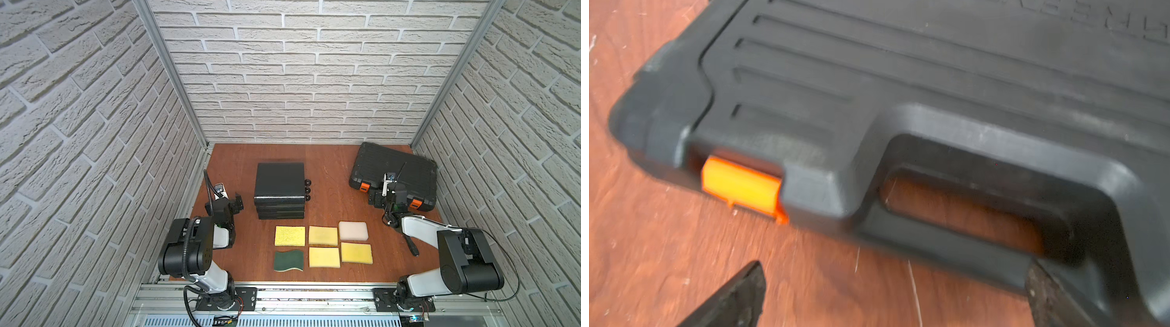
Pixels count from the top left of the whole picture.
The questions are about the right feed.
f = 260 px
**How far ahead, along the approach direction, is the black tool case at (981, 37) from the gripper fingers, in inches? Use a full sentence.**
The forward distance from the fingertips along the gripper's axis to the black tool case at (981, 37) is 3.7 inches.

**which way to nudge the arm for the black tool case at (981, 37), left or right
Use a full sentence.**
Relative to the gripper, the black tool case at (981, 37) is on the right.

